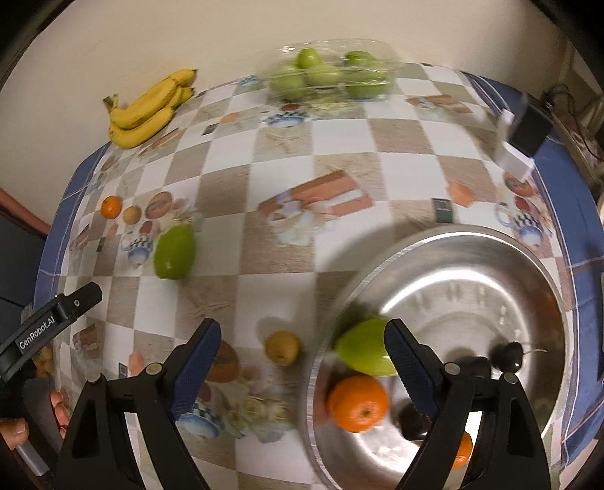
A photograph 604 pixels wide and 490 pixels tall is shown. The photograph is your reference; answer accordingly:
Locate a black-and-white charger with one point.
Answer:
(522, 132)

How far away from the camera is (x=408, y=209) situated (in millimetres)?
184

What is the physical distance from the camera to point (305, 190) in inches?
8.28

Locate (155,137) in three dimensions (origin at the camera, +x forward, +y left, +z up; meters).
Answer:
(0.325, 0.271, 0.228)

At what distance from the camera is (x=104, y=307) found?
221 millimetres

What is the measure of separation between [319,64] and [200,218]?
0.957 ft

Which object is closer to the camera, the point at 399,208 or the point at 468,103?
the point at 399,208

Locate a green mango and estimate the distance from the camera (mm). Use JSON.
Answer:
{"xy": [364, 352], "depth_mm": 128}

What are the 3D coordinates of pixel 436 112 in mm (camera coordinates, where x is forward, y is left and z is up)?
(219, -178, 193)

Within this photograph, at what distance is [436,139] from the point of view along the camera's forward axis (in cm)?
20.5

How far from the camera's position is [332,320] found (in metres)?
0.139

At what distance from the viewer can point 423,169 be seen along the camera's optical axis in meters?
0.195

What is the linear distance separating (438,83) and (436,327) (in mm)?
370

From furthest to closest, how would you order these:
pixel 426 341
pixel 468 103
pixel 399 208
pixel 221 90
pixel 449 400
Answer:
pixel 221 90, pixel 468 103, pixel 399 208, pixel 426 341, pixel 449 400

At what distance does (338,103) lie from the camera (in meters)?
0.248

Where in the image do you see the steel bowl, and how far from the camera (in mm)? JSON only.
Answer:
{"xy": [471, 248], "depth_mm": 143}

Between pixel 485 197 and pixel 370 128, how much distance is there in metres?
0.147

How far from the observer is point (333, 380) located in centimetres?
14.0

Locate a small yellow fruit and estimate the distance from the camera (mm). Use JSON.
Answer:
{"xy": [282, 347], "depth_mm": 149}

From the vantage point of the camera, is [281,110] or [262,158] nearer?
[262,158]

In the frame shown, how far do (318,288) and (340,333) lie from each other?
4.7cm
